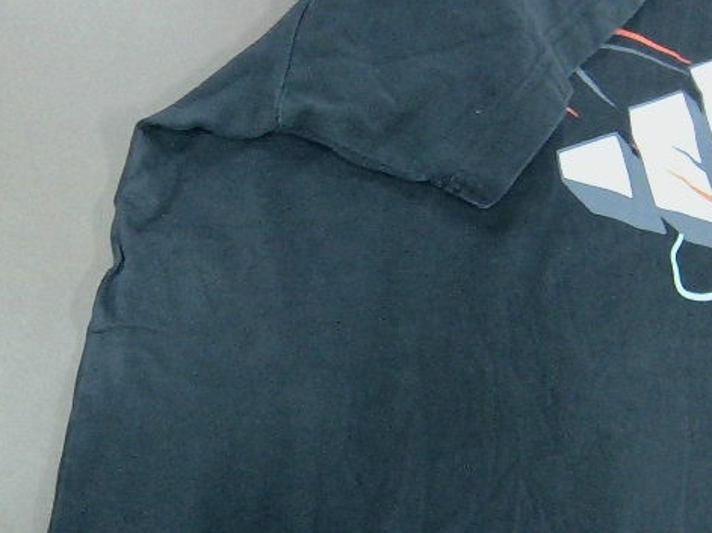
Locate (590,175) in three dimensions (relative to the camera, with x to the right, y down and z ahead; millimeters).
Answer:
(111, -43, 344)

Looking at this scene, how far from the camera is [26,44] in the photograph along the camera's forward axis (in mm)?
284

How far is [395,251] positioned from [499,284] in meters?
0.049

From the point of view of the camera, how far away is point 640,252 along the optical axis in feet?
1.117

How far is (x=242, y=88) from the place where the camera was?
297 mm

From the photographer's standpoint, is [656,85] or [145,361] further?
[656,85]

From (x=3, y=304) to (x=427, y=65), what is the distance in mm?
202

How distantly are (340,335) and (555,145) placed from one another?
0.473 ft

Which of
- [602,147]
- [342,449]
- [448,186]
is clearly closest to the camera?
[342,449]

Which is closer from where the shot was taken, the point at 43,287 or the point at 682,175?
the point at 43,287

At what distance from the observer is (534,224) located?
1.077ft

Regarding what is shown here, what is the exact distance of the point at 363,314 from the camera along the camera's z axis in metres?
0.294

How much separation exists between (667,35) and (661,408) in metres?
0.196

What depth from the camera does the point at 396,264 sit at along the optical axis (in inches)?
11.99

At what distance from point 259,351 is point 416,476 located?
0.082 m

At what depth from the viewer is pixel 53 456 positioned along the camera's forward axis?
0.809 feet

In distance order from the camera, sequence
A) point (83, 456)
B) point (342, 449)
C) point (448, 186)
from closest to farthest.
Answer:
point (83, 456) → point (342, 449) → point (448, 186)

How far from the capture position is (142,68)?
0.298m

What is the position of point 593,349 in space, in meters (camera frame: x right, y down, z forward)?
(0.105, 0.037, 0.315)

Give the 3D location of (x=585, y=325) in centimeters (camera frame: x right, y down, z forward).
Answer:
(10.2, 2.6, 31.8)

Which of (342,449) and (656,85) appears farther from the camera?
(656,85)

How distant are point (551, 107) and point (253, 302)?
0.536 ft

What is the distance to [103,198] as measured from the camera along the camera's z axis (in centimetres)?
27.7
